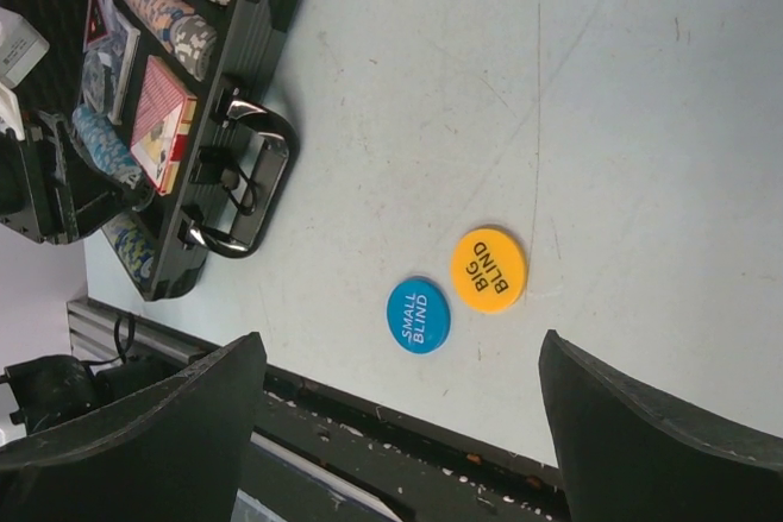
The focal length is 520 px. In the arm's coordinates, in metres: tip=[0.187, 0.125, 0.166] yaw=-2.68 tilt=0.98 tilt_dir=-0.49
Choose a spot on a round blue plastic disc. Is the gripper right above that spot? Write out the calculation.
Round blue plastic disc: at (417, 303)
Spot straight below the gripper: (597, 284)
Error right in the picture ~ -0.116 m
Error up in the picture ~ -0.024 m
Picture right, in the arm's axes = (cos(yaw), sin(yaw)) = (cos(-2.68), sin(-2.68)) = (-0.895, -0.445)
Picture up, in the arm's axes = (-sin(yaw), cos(yaw)) = (0.445, -0.895)
Move = error right * picture right + error up * picture up = -0.116 * (-0.895, -0.445) + (-0.024) * (0.445, -0.895) = (0.093, 0.073) m
Target = tip + move = (0.187, 0.125) + (0.093, 0.073) = (0.280, 0.198) m
Distance to move = sqrt(0.093**2 + 0.073**2) = 0.118 m
Lined up (within 0.02 m)? 0.118 >= 0.02, so no
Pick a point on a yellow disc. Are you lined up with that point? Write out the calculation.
Yellow disc: at (490, 262)
Spot straight below the gripper: (597, 284)
Error right in the picture ~ -0.061 m
Error up in the picture ~ 0.007 m
Picture right, in the arm's axes = (cos(yaw), sin(yaw)) = (cos(-2.68), sin(-2.68)) = (-0.895, -0.445)
Picture up, in the arm's axes = (-sin(yaw), cos(yaw)) = (0.445, -0.895)
Move = error right * picture right + error up * picture up = -0.061 * (-0.895, -0.445) + 0.007 * (0.445, -0.895) = (0.058, 0.021) m
Target = tip + move = (0.187, 0.125) + (0.058, 0.021) = (0.245, 0.146) m
Distance to move = sqrt(0.058**2 + 0.021**2) = 0.062 m
Lined up (within 0.02 m)? 0.062 >= 0.02, so no
